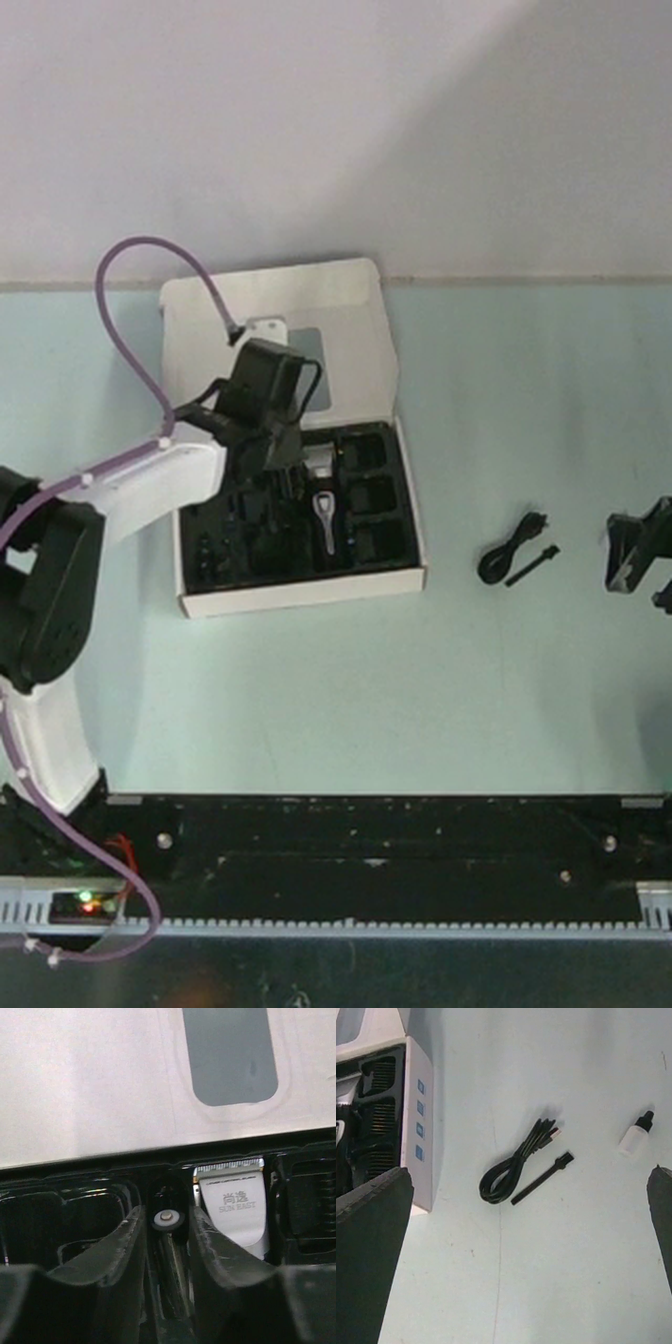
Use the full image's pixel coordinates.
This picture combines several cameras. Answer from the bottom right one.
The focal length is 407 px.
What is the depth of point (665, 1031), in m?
0.464
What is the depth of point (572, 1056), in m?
0.484
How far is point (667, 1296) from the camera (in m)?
0.349
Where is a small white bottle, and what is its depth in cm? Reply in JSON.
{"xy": [635, 1135], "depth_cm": 40.7}
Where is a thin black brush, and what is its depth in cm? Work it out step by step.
Location: (542, 1176)
Edge pixels: (514, 1204), (570, 1154)
Size in pixels = √((570 - 514)² + (1204 - 1154)²) = 75 px
Real size ≈ 7.9 cm
Distance = focal length · real size / size in pixels = 407 · 7.9 / 75 = 42.9 cm
